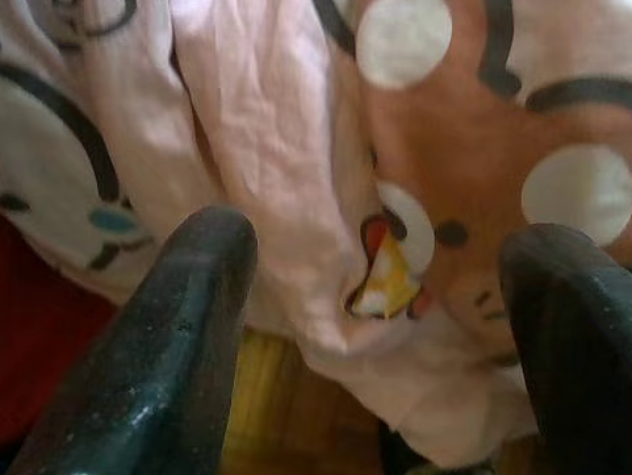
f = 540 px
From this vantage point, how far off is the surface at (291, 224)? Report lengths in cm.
25.3
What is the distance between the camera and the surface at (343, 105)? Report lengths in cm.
23.0
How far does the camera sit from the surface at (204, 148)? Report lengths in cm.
25.2
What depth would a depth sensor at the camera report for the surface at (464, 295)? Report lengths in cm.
25.0
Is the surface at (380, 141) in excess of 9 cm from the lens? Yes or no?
Yes.
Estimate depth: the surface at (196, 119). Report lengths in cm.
24.9
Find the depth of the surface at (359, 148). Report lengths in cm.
23.3
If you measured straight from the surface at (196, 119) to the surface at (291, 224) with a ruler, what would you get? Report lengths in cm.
6.7
